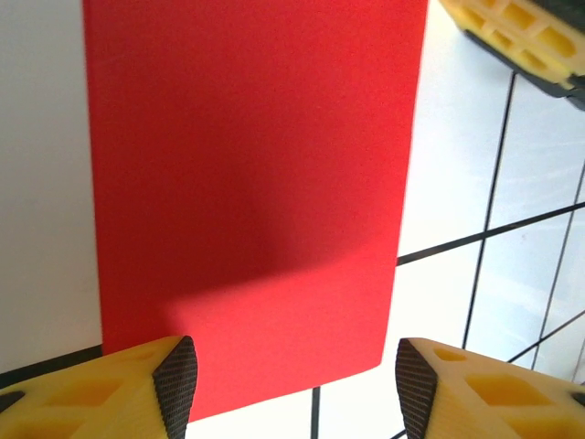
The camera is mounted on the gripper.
[request] Tell the distance of the fingers tips to the red paper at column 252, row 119.
A: 0.30 m B: 0.18 m C: 0.11 m D: 0.06 m
[reply] D: 0.06 m
